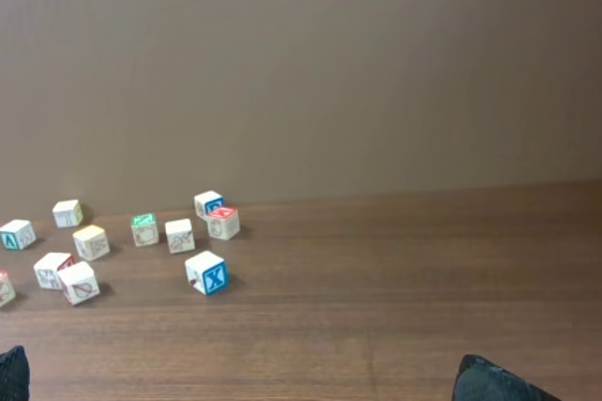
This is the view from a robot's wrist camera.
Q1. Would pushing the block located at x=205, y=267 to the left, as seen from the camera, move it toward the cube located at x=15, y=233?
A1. Yes

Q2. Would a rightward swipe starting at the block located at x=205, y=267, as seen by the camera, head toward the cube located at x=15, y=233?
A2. No

